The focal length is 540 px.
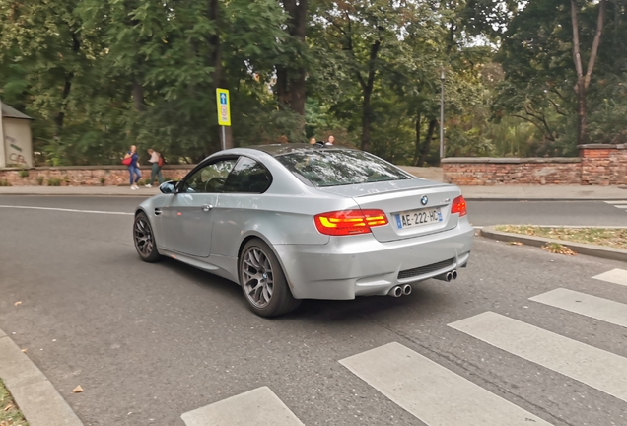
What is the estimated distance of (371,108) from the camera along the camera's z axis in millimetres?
33656

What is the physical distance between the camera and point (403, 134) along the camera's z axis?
39.1m

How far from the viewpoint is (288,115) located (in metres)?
20.5

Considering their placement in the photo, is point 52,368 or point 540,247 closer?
point 52,368

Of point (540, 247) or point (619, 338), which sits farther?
point (540, 247)

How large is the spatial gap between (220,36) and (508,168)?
1076cm

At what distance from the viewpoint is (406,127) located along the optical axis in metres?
39.1

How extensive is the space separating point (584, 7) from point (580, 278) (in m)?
26.1

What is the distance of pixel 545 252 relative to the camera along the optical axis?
24.0ft

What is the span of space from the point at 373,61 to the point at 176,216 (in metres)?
24.2

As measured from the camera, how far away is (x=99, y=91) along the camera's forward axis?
81.1 ft

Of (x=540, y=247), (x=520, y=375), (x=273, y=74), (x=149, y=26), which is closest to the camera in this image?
(x=520, y=375)

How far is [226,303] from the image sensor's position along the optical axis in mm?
5309

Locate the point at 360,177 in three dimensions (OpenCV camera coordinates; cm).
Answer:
(43, -32, 496)

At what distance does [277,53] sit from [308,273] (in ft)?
52.4

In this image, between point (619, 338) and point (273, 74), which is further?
point (273, 74)

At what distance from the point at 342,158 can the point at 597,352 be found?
2.76 m

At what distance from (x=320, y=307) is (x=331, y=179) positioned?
1197 mm

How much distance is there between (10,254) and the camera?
8.12 meters

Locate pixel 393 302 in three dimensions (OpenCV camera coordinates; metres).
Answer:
(0.76, 0.85, 5.15)

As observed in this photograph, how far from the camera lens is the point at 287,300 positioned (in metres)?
4.59

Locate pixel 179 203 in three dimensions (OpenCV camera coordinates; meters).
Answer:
(-1.49, -0.10, 6.04)

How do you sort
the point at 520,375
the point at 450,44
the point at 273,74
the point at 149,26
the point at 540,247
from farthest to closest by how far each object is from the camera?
the point at 450,44
the point at 273,74
the point at 149,26
the point at 540,247
the point at 520,375
